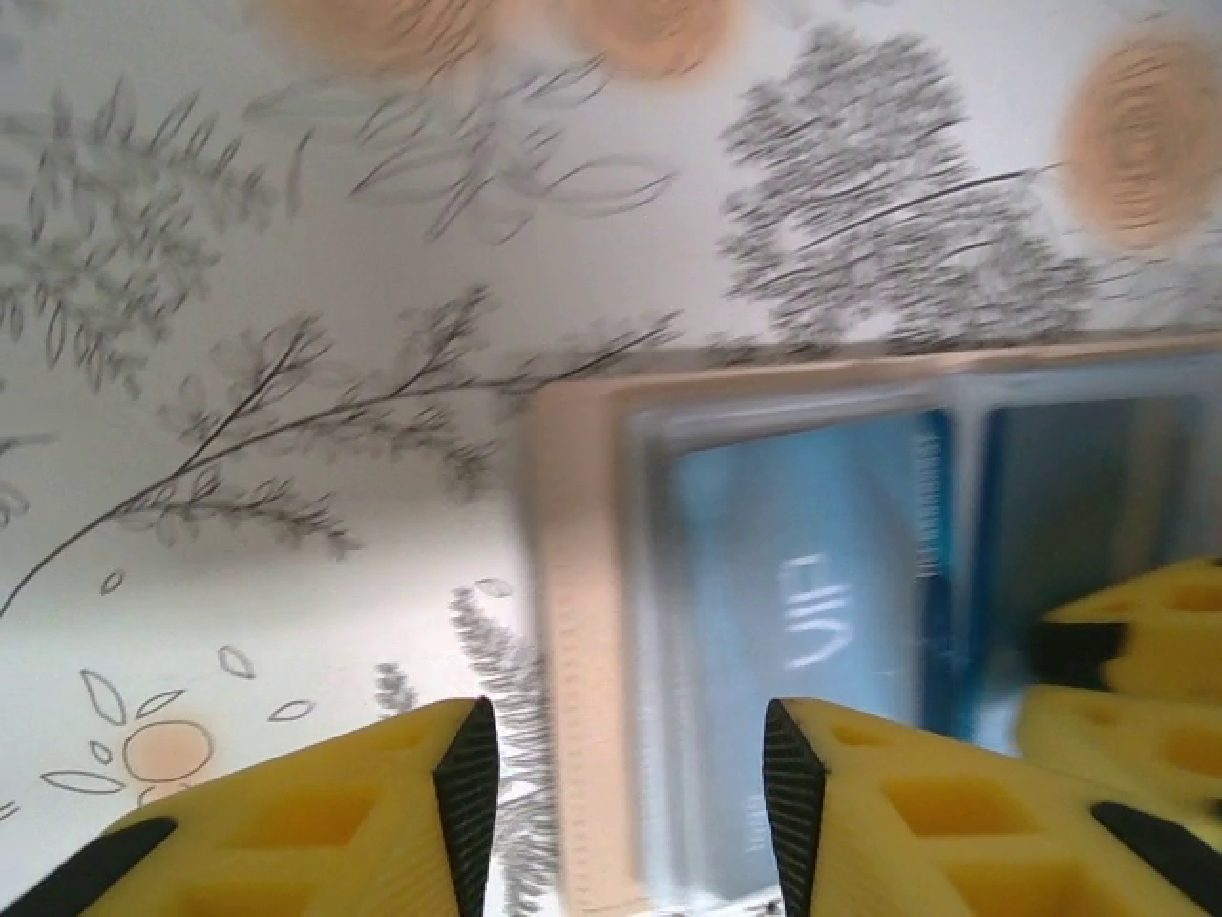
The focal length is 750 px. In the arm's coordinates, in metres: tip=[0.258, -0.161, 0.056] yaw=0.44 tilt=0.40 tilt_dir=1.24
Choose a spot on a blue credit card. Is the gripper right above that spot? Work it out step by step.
Blue credit card: at (816, 530)
Going straight down, the gripper lands at: (562, 615)
Gap right in the image: about 0.044 m
Gap up in the image: about 0.014 m
Image right, in the arm's axes = (cos(yaw), sin(yaw)) = (cos(0.44), sin(0.44)) = (0.905, 0.426)
Image up, in the arm's axes = (-sin(yaw), cos(yaw)) = (-0.426, 0.905)
Move = gap right * image right + gap up * image up = 0.044 * (0.905, 0.426) + 0.014 * (-0.426, 0.905) = (0.034, 0.031) m
Target = tip + move = (0.258, -0.161) + (0.034, 0.031) = (0.292, -0.130) m
Length of the move = sqrt(0.034^2 + 0.031^2) = 0.046 m
Lined up (within 0.02 m)? 0.046 >= 0.02, so no
